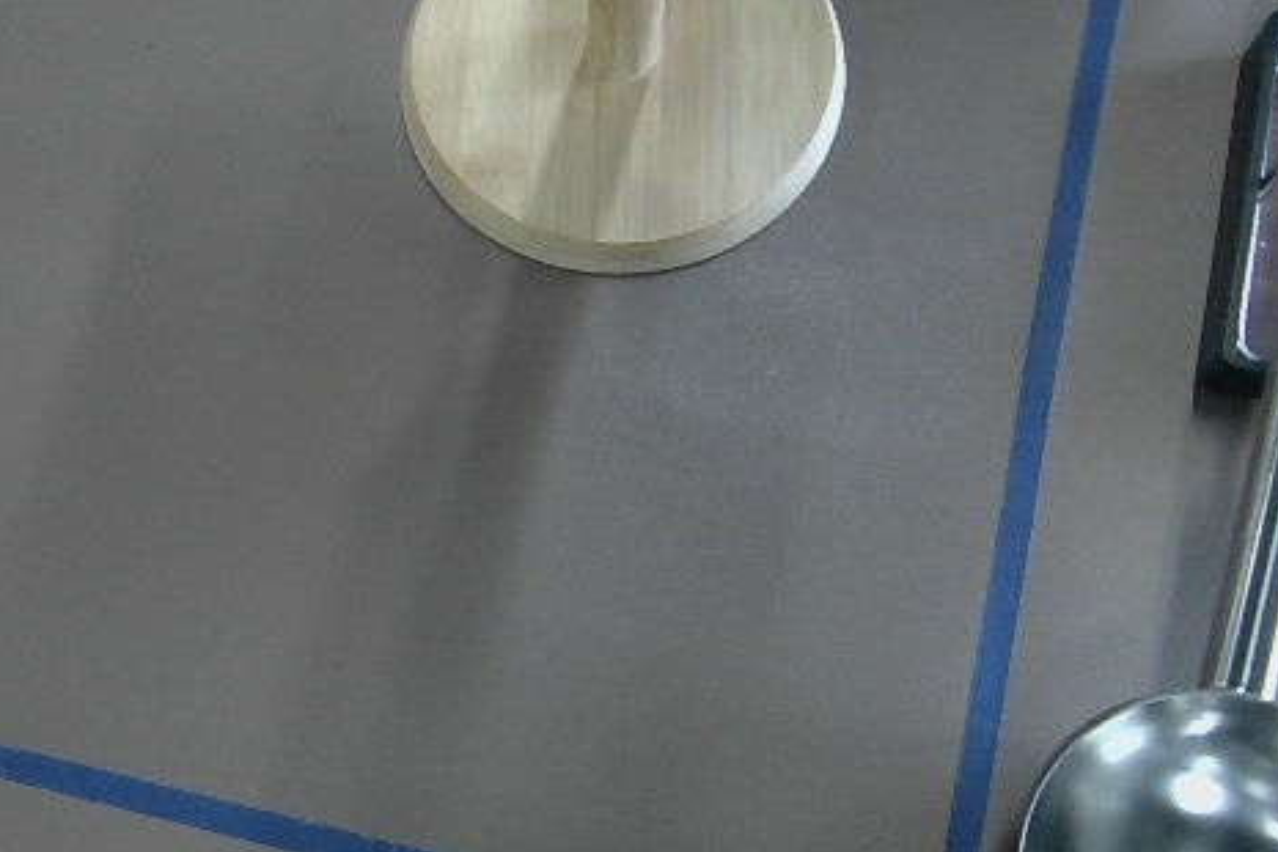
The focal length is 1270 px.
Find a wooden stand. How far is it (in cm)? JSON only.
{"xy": [625, 94], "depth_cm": 42.8}
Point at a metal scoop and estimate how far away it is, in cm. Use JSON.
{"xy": [1213, 845], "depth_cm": 33.9}
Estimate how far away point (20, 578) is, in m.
0.406
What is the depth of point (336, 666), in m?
0.394
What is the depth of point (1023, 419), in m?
0.405
